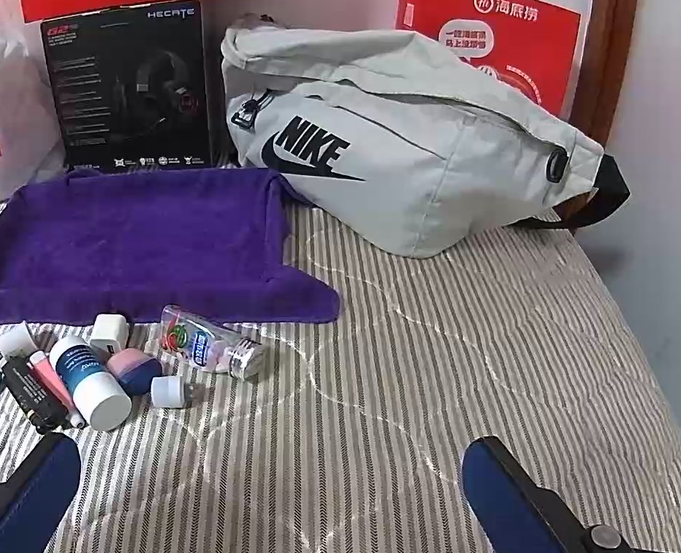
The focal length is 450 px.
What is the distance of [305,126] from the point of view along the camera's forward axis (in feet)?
1.49

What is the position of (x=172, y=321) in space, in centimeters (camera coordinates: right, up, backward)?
(-12.5, -3.3, -31.9)

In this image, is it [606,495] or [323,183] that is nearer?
[606,495]

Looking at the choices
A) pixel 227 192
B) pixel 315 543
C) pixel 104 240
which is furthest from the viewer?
pixel 227 192

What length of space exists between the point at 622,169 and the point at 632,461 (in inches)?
18.07

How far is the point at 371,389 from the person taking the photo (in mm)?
330

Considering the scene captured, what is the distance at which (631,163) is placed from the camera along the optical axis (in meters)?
0.55

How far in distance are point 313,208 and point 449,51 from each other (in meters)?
0.23

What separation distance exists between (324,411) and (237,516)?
10.0 cm

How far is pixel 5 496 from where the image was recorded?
6.4 cm

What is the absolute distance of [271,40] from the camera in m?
0.44

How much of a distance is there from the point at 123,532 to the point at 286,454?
0.12 metres

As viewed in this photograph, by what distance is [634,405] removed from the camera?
0.34 m

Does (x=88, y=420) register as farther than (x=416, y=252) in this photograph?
No

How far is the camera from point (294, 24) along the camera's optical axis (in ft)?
1.75

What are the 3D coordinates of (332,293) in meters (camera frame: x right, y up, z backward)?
(-0.006, -0.014, -0.380)

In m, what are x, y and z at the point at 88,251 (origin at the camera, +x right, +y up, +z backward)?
(-0.261, 0.030, -0.417)

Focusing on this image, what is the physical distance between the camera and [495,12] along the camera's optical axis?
0.45 meters

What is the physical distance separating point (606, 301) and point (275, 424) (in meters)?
0.38

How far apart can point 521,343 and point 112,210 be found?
45.9 centimetres

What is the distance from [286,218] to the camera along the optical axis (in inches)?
17.65

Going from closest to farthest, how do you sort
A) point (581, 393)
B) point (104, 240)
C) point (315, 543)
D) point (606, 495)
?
point (315, 543), point (606, 495), point (581, 393), point (104, 240)

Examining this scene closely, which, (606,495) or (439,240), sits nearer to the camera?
(606,495)
